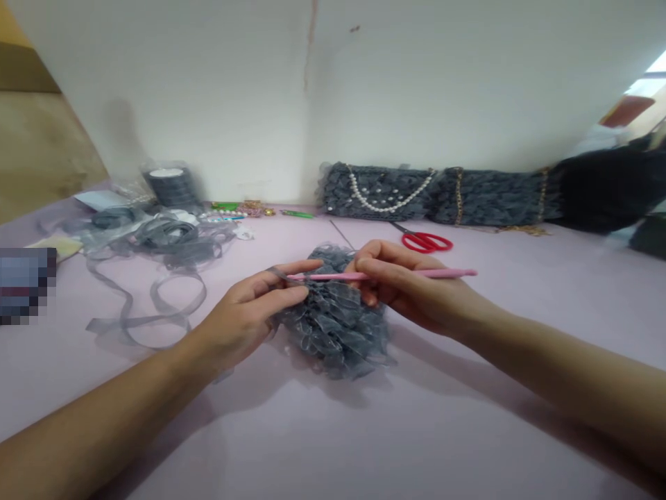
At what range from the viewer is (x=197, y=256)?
326mm

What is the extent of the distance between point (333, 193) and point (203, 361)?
46.0 cm

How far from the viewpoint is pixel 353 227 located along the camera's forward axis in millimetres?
515

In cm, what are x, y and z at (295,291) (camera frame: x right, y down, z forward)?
(-3.1, 4.7, 18.1)

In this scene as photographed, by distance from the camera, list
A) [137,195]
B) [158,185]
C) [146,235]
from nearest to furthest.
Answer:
[146,235]
[158,185]
[137,195]

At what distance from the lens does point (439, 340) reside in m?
0.290

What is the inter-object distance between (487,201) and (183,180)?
2.083 ft

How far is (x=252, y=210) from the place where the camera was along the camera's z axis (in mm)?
489

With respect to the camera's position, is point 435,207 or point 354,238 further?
point 435,207

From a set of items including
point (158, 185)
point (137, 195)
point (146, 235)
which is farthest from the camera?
point (137, 195)

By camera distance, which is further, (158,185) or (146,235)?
(158,185)

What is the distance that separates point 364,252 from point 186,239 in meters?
0.311

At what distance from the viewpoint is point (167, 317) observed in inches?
8.85

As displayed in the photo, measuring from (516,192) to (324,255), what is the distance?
1.537 feet

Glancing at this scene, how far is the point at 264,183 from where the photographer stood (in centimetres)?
49.0

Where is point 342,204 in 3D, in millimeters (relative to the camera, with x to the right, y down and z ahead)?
(17, -133, 514)

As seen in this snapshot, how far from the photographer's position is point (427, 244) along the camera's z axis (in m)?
0.475

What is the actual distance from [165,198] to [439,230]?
0.604 m

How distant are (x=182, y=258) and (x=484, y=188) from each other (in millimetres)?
617

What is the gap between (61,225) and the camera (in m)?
0.310

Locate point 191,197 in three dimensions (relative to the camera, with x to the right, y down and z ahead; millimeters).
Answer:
(-321, -165, 436)

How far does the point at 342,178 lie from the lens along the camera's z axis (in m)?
0.484

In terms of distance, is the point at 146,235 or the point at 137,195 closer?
the point at 146,235
